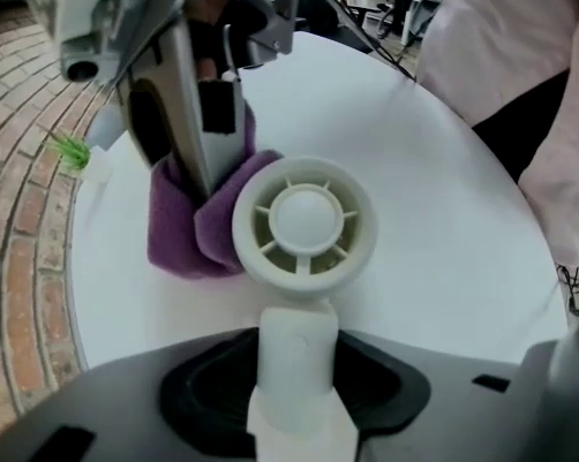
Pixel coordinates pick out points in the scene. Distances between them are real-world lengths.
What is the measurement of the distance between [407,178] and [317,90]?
0.143 metres

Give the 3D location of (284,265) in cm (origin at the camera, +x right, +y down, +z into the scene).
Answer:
(-0.3, 1.7, 8.5)

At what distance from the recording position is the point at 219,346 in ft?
0.196

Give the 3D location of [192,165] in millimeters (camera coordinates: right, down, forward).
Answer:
(-44, -31, 72)

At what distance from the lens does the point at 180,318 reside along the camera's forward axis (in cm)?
12.3

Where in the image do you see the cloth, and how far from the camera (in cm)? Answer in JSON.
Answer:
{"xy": [194, 224], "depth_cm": 8.5}

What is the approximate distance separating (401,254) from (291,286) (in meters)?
0.087

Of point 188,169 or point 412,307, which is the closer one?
point 188,169

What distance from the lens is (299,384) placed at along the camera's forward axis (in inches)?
2.71

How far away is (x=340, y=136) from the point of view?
146 millimetres

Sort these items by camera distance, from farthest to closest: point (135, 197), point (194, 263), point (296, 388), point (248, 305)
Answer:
point (135, 197)
point (248, 305)
point (194, 263)
point (296, 388)

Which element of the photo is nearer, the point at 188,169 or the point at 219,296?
the point at 188,169

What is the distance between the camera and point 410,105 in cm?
14.7

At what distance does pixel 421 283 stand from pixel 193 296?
6.97 inches

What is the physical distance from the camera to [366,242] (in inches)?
3.02

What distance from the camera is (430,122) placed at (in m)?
0.137

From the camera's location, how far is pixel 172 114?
5.6cm

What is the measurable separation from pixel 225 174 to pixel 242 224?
0.093 ft
